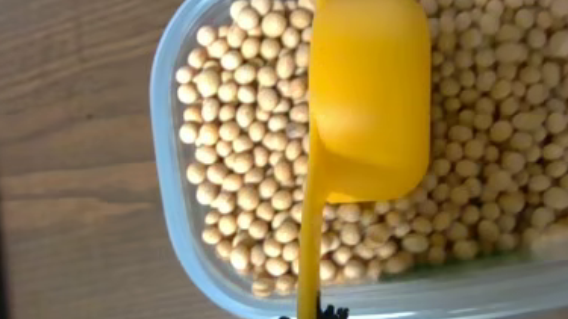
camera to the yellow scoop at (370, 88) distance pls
12.6 centimetres.
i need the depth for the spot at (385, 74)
12.7 centimetres.
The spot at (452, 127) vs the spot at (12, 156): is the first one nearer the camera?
Yes.
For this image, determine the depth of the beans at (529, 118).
15.8 centimetres.
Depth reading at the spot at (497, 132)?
15.9 centimetres.
